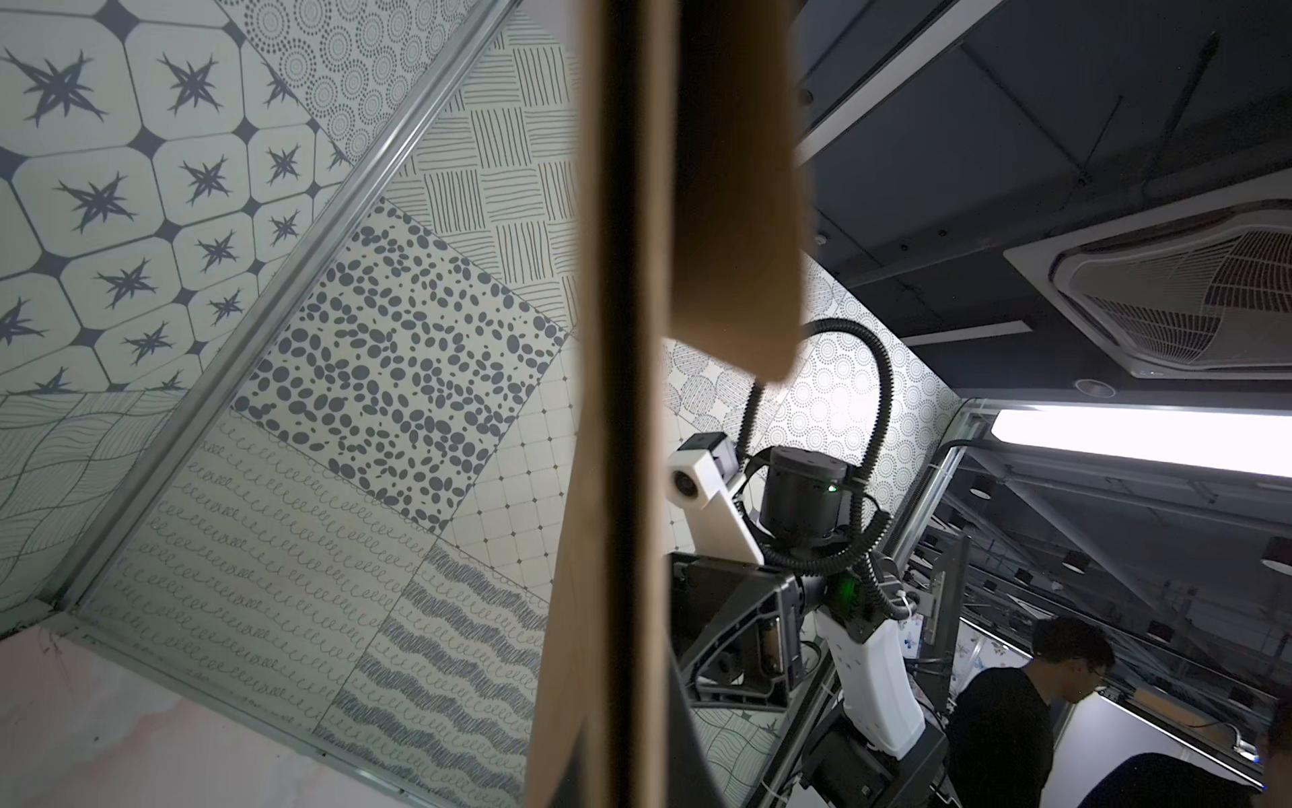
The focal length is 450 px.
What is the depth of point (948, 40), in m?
1.424
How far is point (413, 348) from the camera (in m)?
0.652
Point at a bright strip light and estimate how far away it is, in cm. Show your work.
Location: (1137, 435)
Edge pixels: (1141, 459), (1147, 408)
Apparent span = sqrt((1147 - 1141)**2 + (459 - 408)**2) = 51 px
Real span ~ 6.5 cm
Depth = focal length * real span / apparent span = 450 * 6.5 / 51 = 57.4 cm
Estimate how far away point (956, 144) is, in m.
2.606
